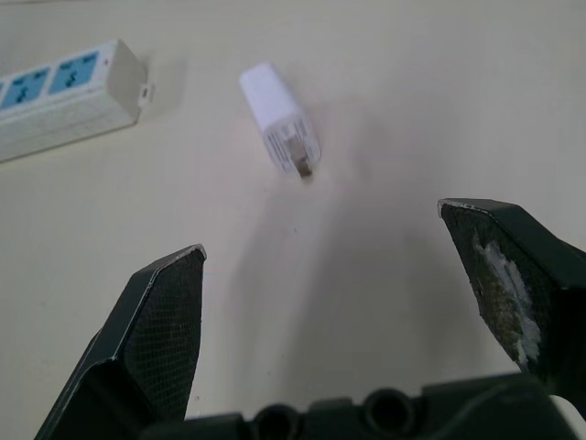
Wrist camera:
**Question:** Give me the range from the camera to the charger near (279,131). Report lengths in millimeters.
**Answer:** 158 millimeters

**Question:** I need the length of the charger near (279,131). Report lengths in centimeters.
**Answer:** 6.0 centimeters

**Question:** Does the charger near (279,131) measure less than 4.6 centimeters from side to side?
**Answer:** yep

